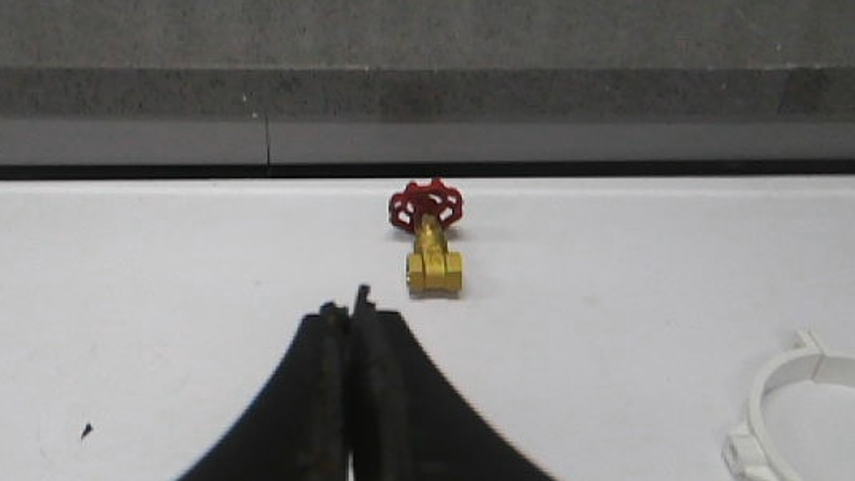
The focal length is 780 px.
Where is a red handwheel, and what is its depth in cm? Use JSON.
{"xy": [435, 199], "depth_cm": 52.8}
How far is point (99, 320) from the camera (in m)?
0.481
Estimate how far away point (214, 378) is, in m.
0.444
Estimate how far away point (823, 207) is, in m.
0.576
